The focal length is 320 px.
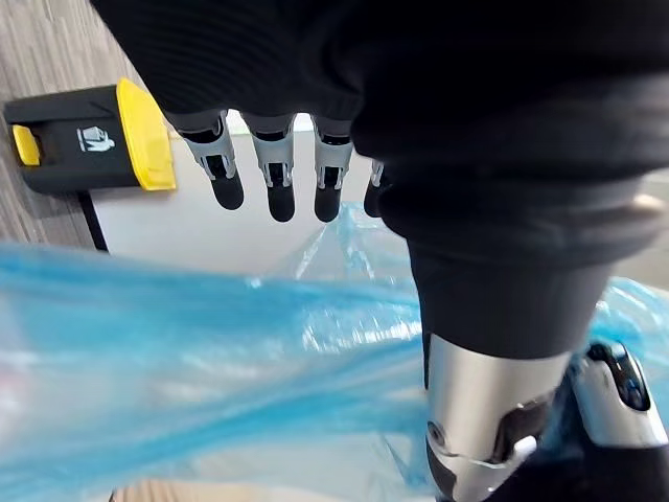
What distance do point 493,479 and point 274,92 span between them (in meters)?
0.11

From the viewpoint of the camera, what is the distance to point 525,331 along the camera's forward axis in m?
0.06

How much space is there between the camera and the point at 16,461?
155 millimetres

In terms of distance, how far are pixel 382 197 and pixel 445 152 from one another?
18mm

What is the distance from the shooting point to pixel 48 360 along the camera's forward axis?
133 millimetres

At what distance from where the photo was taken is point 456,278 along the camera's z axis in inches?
2.46

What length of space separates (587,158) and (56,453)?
0.24m

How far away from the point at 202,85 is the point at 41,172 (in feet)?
4.34

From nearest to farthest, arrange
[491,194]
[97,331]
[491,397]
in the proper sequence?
[491,194] < [491,397] < [97,331]

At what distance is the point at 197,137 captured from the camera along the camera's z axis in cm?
11.4

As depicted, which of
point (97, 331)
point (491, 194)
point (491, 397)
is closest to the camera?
point (491, 194)

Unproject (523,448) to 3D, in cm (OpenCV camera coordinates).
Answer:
(4.4, 4.6, 7.7)

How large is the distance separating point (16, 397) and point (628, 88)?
267mm

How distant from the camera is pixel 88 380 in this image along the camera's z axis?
13.3 cm

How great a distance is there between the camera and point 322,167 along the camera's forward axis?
0.16m

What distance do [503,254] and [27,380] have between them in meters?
0.18

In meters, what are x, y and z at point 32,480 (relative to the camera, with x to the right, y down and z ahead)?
(-0.157, 0.111, 0.156)

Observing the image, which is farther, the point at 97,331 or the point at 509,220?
the point at 97,331

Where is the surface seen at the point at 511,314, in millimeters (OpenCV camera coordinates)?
(32, 10, 60)

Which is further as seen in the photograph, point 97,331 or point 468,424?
point 97,331

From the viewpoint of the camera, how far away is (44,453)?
159 mm

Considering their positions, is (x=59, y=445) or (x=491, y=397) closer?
(x=491, y=397)

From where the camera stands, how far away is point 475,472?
80 millimetres
